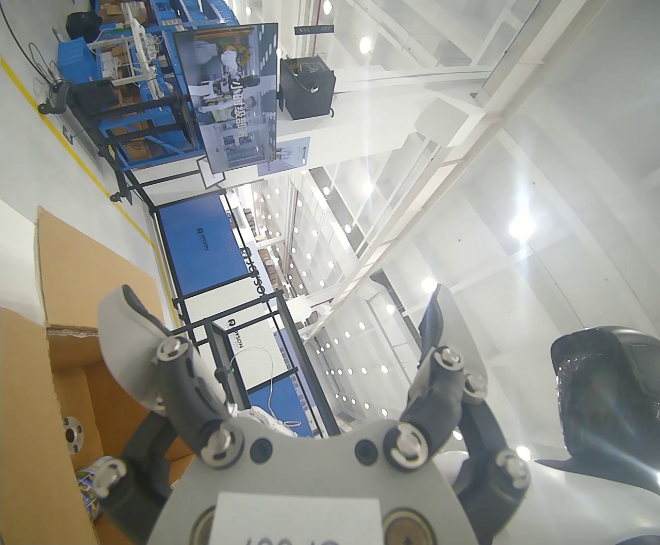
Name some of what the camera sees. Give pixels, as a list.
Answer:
- can (87, 485)
- ceiling (344, 284)
- flange (71, 433)

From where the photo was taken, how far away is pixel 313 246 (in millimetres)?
6441

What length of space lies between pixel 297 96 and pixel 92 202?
2.626 metres

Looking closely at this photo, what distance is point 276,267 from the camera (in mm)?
6076

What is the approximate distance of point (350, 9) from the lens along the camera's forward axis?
12.767ft

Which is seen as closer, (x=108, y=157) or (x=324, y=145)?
(x=108, y=157)

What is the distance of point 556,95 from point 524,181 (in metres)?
1.238

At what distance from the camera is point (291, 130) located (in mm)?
3302

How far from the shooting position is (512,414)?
4.312 metres

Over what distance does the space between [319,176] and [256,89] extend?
3604 millimetres

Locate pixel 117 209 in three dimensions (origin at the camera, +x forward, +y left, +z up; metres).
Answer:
(2.450, 2.037, 0.696)

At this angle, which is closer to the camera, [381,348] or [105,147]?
[105,147]

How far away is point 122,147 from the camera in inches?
103.62

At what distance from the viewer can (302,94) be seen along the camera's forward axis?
3.111 metres

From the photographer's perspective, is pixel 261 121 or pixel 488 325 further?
pixel 488 325

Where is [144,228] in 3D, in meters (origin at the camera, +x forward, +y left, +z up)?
(3.051, 2.163, 0.607)

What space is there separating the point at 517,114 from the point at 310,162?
11.343ft

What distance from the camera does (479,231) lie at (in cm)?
447.2
